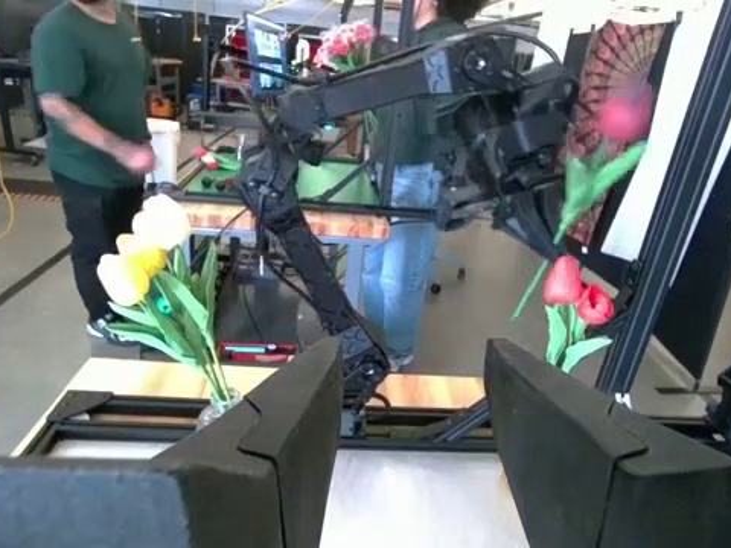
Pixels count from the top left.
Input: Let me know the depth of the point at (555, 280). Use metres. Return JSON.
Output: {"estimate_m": 0.491}
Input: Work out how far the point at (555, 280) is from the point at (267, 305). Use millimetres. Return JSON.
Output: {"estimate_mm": 2045}
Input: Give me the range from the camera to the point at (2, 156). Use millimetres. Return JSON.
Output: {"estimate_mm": 5235}
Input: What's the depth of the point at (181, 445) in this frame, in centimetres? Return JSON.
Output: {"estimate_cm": 6.1}
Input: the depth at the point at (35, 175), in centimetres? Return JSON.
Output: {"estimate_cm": 485.1}
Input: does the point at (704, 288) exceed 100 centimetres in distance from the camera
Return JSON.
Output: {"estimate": true}
